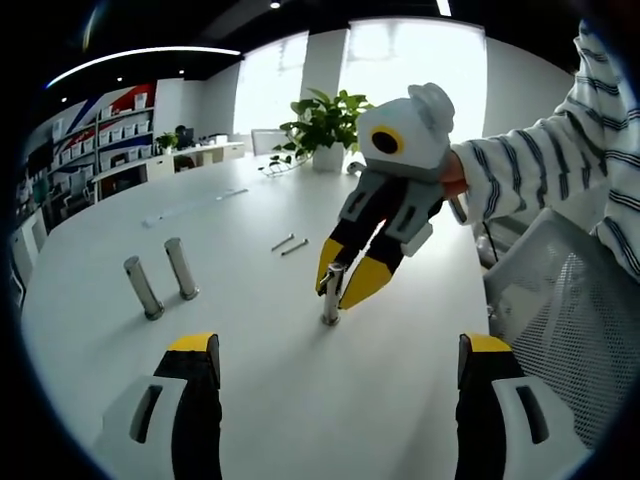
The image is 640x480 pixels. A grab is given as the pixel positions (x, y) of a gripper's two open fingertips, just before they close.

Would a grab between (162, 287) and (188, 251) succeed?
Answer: Yes

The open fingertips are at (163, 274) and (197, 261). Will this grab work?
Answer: Yes

